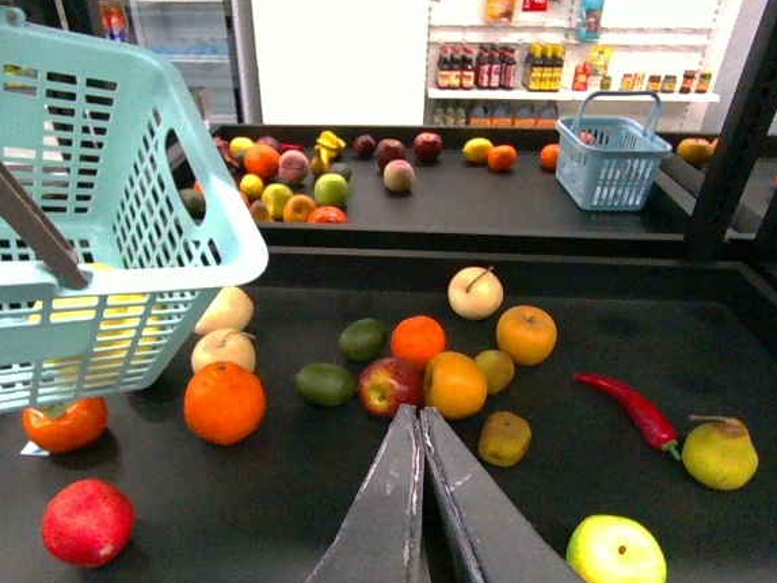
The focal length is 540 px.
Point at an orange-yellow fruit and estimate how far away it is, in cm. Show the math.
Location: (453, 384)
Edges: (455, 351), (455, 419)
Apparent size = 419 − 351 = 68 px
True size ≈ 8.8 cm
Distance from the camera = focal length × true size / apparent size = 540 × 8.8 / 68 = 69.9 cm
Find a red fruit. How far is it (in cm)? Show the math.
Location: (88, 522)
Edges: (49, 504), (127, 543)
Apparent size = √((127 − 49)² + (543 − 504)²) = 87 px
True size ≈ 8.1 cm
Distance from the camera = focal length × true size / apparent size = 540 × 8.1 / 87 = 50.3 cm
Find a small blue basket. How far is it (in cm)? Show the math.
Location: (609, 151)
Edges: (559, 151), (670, 151)
Apparent size = 670 − 559 = 111 px
True size ≈ 28.8 cm
Distance from the camera = focal length × true size / apparent size = 540 × 28.8 / 111 = 140.1 cm
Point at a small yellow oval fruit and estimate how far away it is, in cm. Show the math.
Location: (494, 369)
Edges: (489, 350), (504, 387)
Apparent size = √((504 − 489)² + (387 − 350)²) = 40 px
True size ≈ 5.6 cm
Distance from the camera = focal length × true size / apparent size = 540 × 5.6 / 40 = 75.6 cm
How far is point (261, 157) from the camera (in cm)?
152.7
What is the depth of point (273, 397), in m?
0.742
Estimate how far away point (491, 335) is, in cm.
88.2
